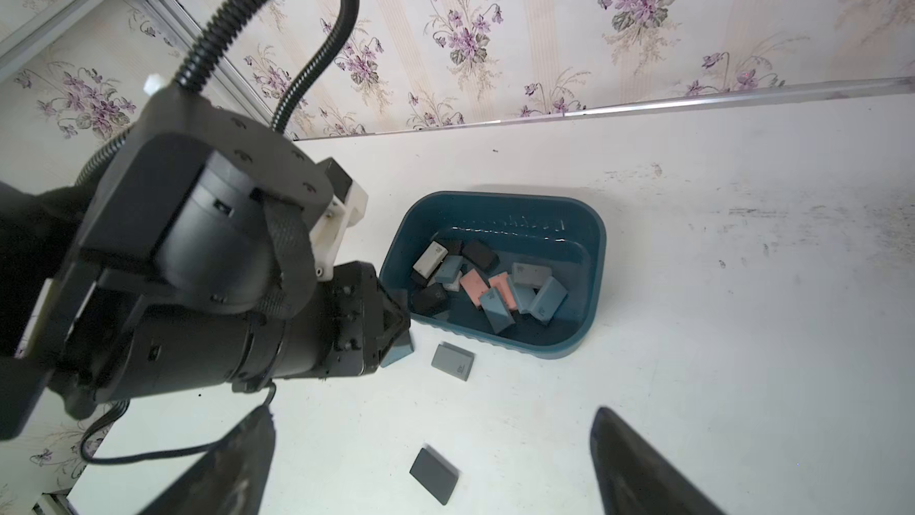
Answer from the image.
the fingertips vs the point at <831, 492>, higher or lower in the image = higher
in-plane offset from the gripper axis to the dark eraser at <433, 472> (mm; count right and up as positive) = [+7, -268]
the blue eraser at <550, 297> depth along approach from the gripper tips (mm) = 246
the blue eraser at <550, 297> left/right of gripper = right
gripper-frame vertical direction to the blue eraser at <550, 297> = down
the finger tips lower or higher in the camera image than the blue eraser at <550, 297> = lower
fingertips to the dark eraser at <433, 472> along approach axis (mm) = 145
